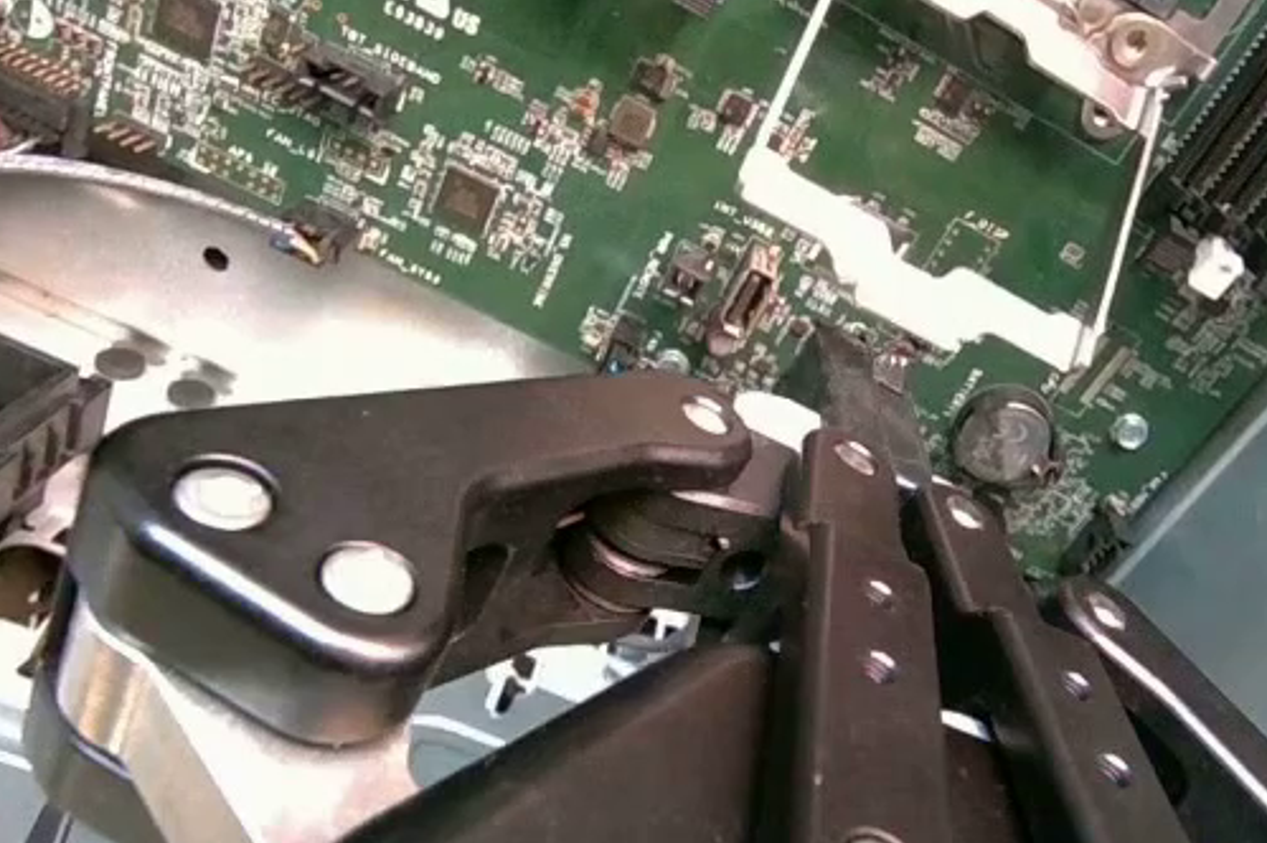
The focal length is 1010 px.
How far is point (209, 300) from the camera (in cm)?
23.1
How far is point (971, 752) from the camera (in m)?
0.090
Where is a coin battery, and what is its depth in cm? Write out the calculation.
Pixel: (999, 435)
Edges: (950, 438), (1054, 438)
Size in the image = 1054 - 950 = 104 px
Physical size ~ 2.2 cm
Distance = focal length * physical size / size in the image = 1010 * 2.2 / 104 = 21.4 cm
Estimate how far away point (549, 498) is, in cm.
9.4
